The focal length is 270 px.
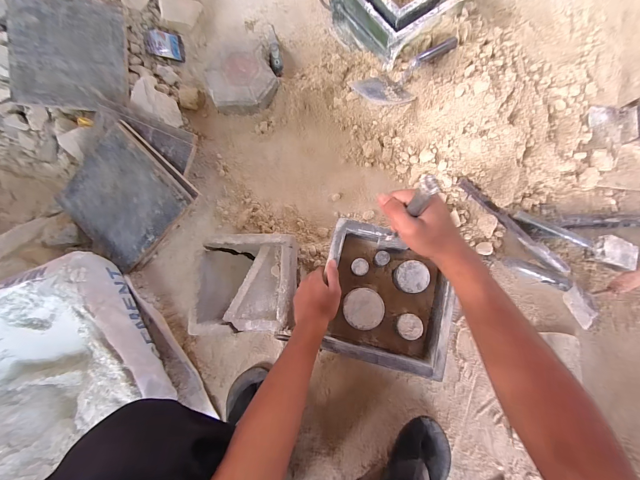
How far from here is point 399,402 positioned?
1.880ft

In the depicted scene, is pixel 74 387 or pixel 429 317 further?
pixel 74 387

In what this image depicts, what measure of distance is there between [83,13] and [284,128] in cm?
55.3

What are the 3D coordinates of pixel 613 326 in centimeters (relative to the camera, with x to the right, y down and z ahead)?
(62.8, 18.5, 57.6)

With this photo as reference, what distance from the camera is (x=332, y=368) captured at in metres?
0.593

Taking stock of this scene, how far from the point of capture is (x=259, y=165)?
0.687 m

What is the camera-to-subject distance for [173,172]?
24.29 inches

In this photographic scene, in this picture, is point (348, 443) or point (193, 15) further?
point (193, 15)

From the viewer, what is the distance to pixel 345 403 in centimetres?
57.8

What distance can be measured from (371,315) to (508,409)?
227 mm

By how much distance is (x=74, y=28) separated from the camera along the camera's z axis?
0.654m

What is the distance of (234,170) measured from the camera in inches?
27.21

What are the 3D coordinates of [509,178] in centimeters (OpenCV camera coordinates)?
(41.1, -13.5, 58.4)

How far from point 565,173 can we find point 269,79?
0.742 meters

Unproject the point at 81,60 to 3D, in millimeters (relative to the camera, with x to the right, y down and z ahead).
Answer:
(-585, -441, 659)

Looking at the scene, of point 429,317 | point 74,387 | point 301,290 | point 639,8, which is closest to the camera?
point 301,290

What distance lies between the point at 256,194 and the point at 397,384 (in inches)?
21.47

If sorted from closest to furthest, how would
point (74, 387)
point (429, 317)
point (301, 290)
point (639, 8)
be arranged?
point (301, 290), point (429, 317), point (74, 387), point (639, 8)

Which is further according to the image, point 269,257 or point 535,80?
point 535,80

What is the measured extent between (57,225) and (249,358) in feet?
1.884

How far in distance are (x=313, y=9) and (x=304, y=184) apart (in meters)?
0.517

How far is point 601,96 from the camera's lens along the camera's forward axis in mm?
652

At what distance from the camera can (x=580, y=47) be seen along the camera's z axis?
0.665 m
